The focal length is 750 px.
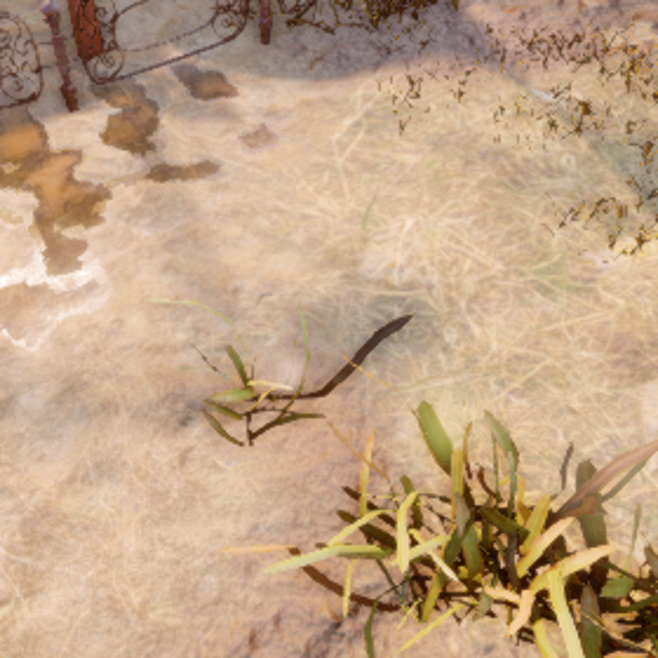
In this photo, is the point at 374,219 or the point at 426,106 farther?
the point at 426,106

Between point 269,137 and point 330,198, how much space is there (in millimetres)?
989

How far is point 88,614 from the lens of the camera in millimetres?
3542

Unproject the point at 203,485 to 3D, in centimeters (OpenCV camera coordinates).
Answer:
(-71, 86, 405)

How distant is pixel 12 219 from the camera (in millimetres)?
5488

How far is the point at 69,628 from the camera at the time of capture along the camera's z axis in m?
3.49

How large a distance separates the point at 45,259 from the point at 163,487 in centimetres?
218

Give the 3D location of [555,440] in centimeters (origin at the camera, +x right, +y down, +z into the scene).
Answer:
(119, 61, 438)

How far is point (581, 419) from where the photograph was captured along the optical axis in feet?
14.7

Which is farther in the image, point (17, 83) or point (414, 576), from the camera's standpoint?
point (17, 83)

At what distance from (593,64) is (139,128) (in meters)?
3.86

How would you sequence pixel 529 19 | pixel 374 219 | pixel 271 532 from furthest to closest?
pixel 529 19 > pixel 374 219 > pixel 271 532

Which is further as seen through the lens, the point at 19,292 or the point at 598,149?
the point at 598,149

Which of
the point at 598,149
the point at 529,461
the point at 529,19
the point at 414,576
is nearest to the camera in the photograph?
the point at 414,576

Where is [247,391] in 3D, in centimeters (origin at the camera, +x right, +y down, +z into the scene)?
(-46, 34, 404)

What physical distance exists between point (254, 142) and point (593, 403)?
10.8ft

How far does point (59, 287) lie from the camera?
508cm

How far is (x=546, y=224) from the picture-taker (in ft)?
18.1

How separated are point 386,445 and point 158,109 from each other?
3.87 meters

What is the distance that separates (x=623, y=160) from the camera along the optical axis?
19.5ft

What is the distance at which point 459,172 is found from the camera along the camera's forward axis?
5.80m

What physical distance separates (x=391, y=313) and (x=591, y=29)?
3937 mm

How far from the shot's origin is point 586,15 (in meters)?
7.38
